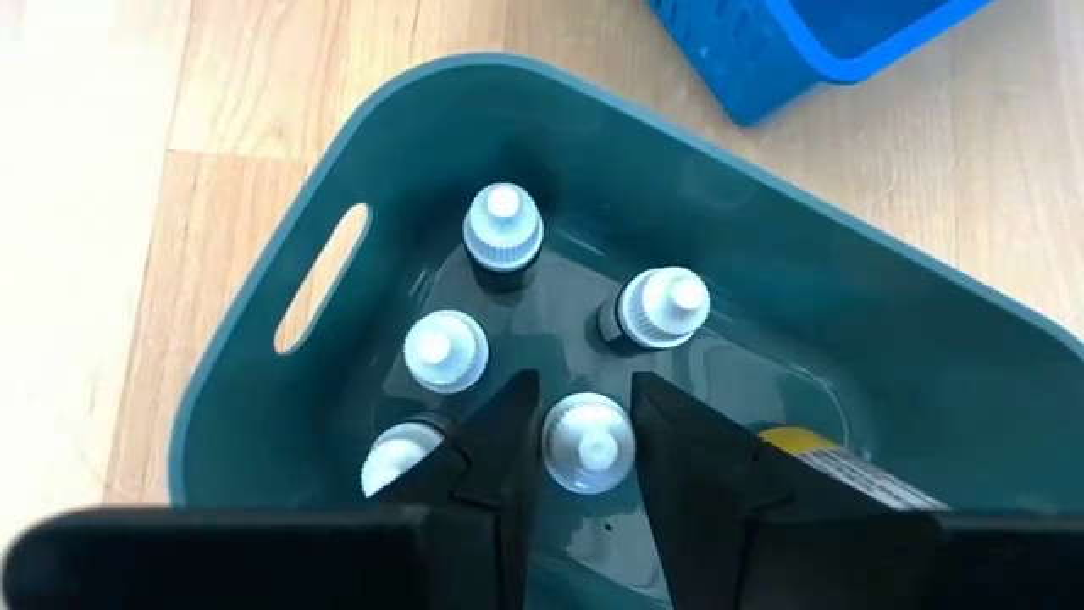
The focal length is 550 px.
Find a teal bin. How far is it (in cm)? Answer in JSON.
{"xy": [859, 346], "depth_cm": 13.3}
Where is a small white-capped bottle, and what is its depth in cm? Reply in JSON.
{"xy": [409, 441], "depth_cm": 10.9}
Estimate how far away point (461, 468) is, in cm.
6.6
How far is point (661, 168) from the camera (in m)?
0.109
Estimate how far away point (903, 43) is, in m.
0.107
